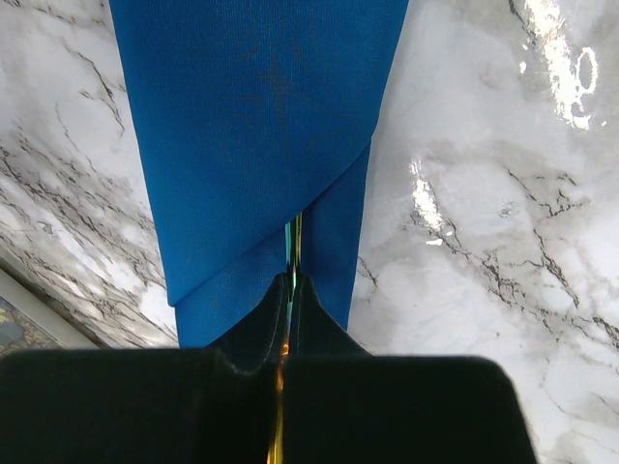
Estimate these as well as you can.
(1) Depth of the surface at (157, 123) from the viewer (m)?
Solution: 0.137 metres
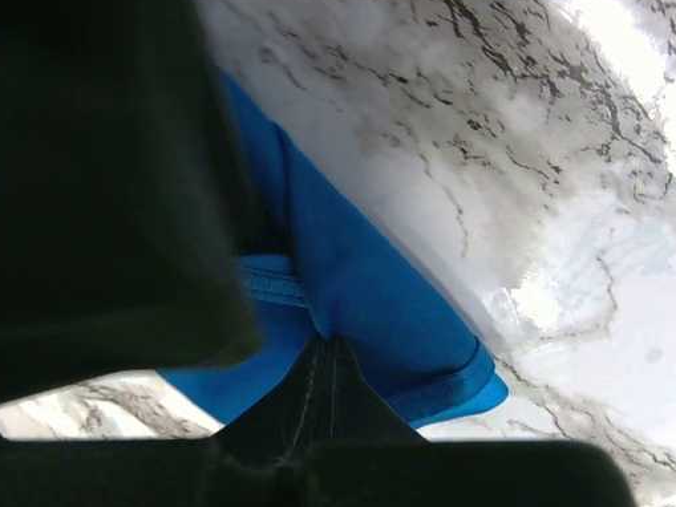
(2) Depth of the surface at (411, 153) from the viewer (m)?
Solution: 0.129 metres
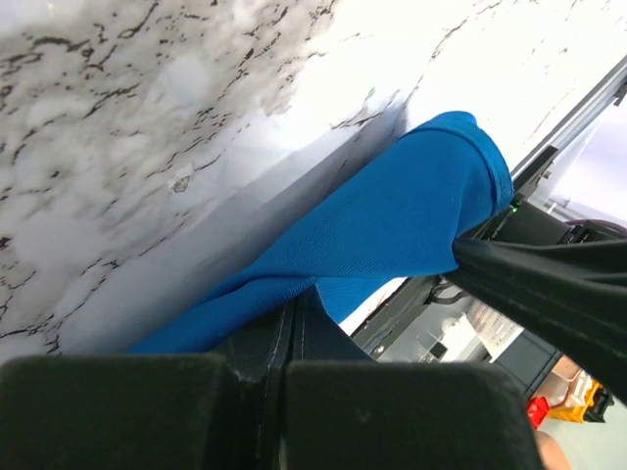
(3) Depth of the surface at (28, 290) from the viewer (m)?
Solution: 0.077 metres
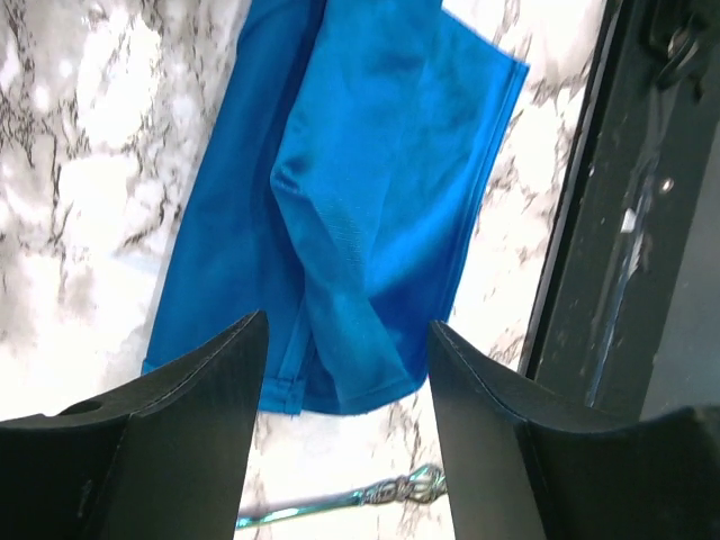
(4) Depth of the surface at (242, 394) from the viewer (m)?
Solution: 0.118 metres
